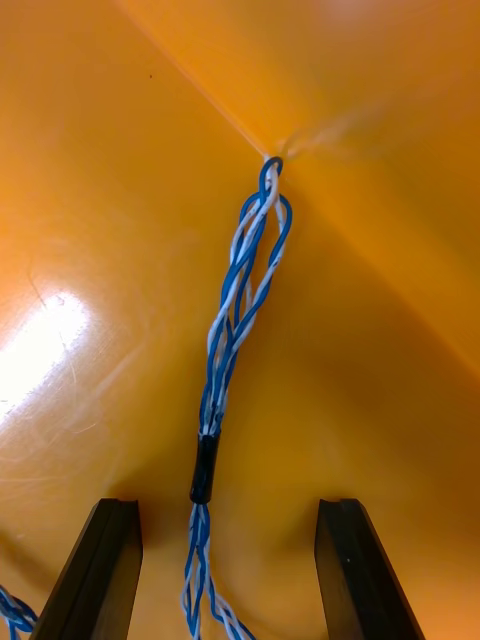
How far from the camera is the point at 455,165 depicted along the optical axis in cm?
8.1

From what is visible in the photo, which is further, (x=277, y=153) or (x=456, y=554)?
(x=456, y=554)

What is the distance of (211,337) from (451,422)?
0.062 meters

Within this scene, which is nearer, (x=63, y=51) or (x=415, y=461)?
(x=63, y=51)

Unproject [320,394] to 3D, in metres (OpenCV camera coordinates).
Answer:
(0.021, 0.018, 0.094)

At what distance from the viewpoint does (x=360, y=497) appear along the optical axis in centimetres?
10.1

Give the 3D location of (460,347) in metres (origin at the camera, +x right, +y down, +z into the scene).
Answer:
(0.052, 0.006, 0.090)

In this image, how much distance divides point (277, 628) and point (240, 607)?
0.53 inches

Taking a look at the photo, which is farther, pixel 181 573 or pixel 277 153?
pixel 181 573

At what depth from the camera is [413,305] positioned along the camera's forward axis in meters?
0.088

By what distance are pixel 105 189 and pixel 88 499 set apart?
0.077 meters

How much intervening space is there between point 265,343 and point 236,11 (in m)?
0.067

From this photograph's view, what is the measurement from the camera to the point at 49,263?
0.087m

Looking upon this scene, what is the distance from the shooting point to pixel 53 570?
0.108m

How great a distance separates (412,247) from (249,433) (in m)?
0.057

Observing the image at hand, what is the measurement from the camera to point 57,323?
90mm

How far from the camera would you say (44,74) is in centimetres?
7.7

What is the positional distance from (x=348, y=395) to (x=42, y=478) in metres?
0.080

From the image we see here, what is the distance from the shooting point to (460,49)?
0.076 m

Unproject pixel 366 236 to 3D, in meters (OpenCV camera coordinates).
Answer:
(0.029, -0.018, 0.084)

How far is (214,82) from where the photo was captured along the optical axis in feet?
0.254
